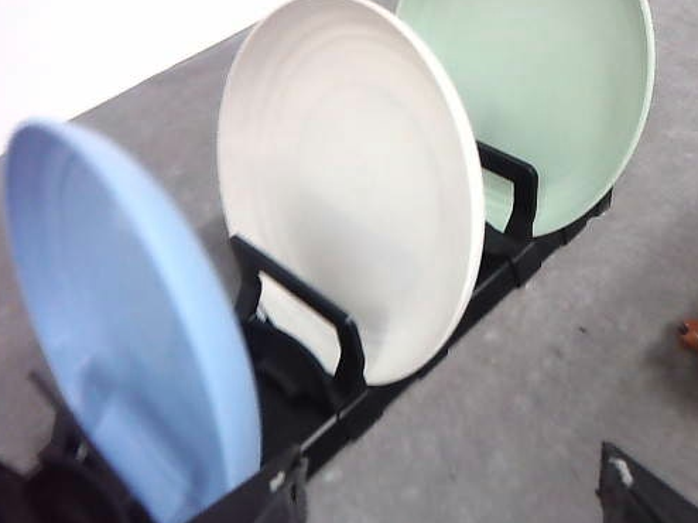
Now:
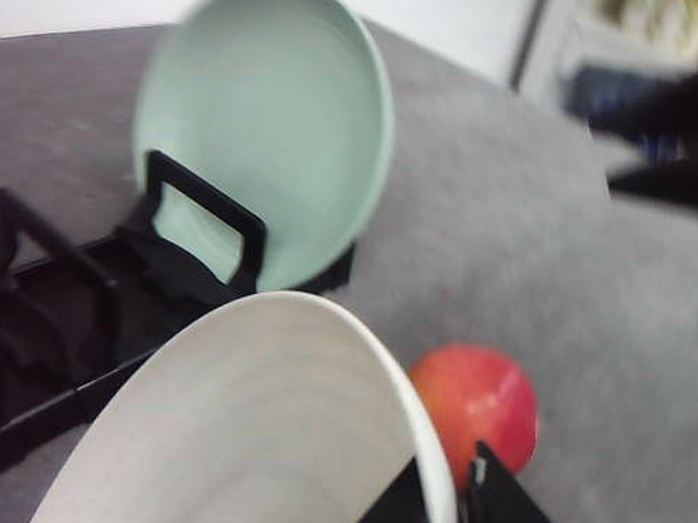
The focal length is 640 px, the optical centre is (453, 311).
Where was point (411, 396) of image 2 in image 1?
moved
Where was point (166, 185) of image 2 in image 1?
hidden
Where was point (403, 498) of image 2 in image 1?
on the gripper
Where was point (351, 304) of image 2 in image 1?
[618, 225]
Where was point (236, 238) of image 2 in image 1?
[509, 186]
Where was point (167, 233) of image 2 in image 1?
hidden
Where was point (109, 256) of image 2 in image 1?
hidden
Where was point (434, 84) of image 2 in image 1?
out of view
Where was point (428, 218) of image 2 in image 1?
[679, 110]
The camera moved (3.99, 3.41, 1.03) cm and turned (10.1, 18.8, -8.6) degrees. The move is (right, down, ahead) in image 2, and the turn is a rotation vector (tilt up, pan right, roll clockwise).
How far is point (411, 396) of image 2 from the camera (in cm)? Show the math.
Same point in image 1: it moved, so can't triangulate
Depth by eye ≈ 11.6 cm
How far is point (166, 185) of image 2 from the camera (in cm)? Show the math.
Same point in image 1: hidden, so can't triangulate
Depth by eye ≈ 42.4 cm
